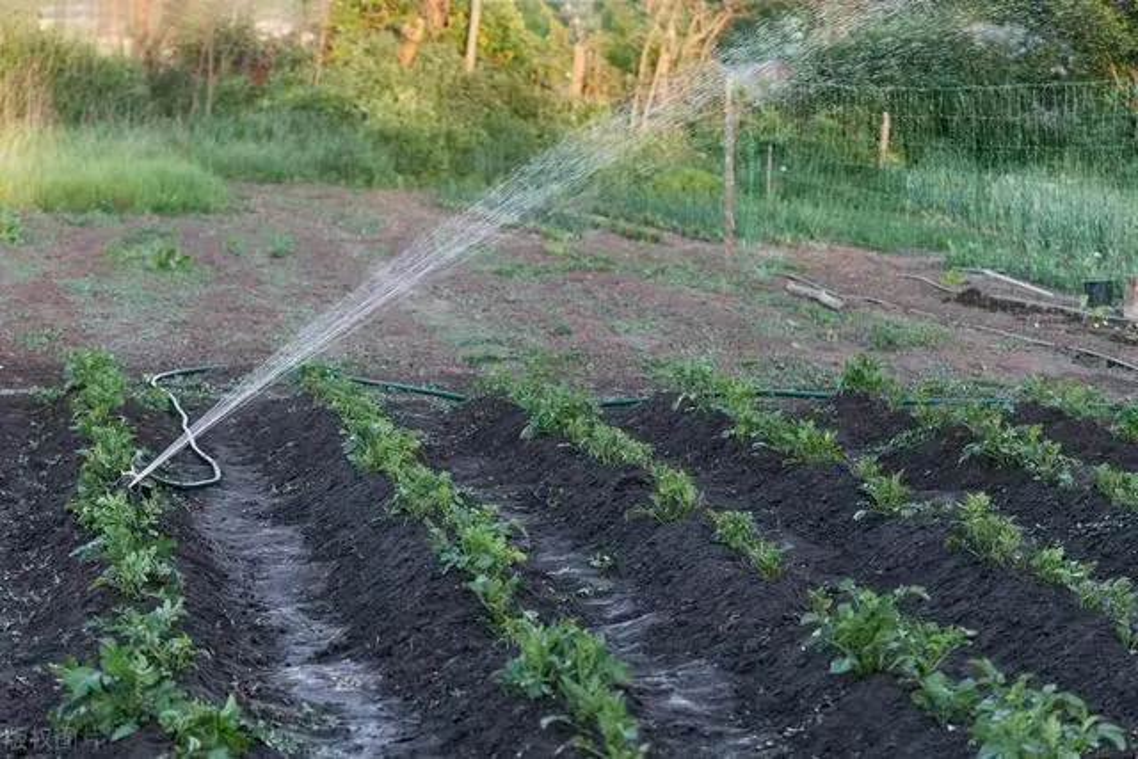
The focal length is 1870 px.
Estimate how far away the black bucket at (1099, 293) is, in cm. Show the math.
Edge pixels: (1083, 292), (1120, 292)
True size ≈ 29.3 cm
Apparent size = 1120 - 1083 = 37 px
Distance from the camera = focal length · true size / apparent size = 1870 · 29.3 / 37 = 1480.8 cm
